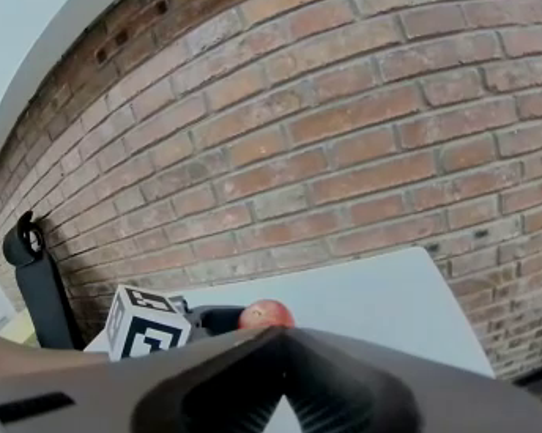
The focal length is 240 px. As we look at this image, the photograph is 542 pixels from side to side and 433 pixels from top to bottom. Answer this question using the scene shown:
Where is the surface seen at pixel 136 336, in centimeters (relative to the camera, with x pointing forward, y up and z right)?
(20.4, -11.5, -13.2)

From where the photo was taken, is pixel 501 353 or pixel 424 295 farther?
pixel 501 353

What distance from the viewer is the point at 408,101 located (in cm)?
33.0

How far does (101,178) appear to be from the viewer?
558 mm

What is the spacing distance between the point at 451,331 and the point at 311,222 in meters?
0.298

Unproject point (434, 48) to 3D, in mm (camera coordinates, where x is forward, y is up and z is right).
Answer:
(285, 278, 259)

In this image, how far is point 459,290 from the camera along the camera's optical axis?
419 millimetres

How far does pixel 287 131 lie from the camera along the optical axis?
403mm

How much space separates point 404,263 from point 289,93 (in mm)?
364

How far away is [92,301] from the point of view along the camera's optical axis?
2.649ft

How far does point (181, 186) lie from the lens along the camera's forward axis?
1.641ft

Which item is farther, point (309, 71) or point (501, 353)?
point (501, 353)

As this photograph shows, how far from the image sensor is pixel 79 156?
21.81 inches

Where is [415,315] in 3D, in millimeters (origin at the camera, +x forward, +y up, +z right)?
(277, -138, 195)

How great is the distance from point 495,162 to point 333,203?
31.8cm

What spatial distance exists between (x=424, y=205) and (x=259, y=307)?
338mm

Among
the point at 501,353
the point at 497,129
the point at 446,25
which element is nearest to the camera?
the point at 446,25

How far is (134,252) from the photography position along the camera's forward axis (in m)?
0.618

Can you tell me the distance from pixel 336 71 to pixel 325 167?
0.165 m

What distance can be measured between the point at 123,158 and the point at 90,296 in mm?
635

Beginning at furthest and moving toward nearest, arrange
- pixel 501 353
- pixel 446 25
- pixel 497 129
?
pixel 501 353, pixel 497 129, pixel 446 25

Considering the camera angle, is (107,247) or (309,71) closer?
(309,71)

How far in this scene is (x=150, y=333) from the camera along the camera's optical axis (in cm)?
21.0
